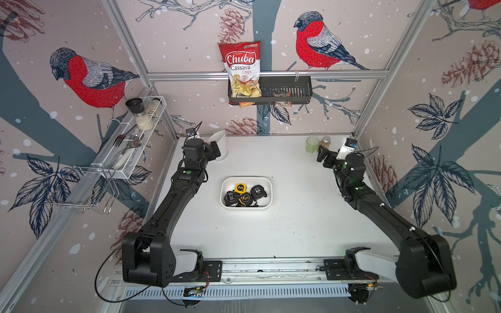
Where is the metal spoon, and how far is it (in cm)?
(136, 143), 72.1 cm
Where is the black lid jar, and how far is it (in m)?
(144, 121), 0.793 m
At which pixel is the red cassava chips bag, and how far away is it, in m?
(243, 61), 0.830 m
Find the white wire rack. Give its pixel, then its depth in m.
(118, 158), 0.705 m
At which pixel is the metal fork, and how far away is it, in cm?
(118, 141), 71.1 cm
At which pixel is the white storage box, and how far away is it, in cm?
(228, 184), 95.5 cm
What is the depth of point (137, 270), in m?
0.416
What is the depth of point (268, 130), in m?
1.257
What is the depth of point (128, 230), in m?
0.829
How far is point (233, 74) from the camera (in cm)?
85.4
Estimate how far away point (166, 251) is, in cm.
41.3
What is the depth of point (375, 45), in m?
0.883
